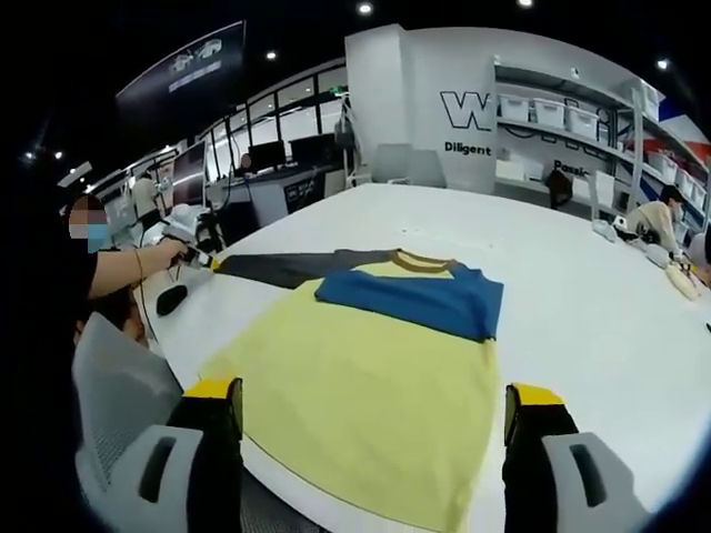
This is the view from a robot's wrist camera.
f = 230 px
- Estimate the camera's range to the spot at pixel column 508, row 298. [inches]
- approximately 13.7 in
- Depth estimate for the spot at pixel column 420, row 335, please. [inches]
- approximately 12.0 in
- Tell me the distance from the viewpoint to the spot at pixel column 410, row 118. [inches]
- approximately 83.3 in
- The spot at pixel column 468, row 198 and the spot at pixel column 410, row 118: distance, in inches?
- approximately 74.2 in
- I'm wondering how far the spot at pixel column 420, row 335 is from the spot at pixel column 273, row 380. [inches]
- approximately 7.9 in
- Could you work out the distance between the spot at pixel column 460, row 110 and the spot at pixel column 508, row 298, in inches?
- approximately 101.3 in
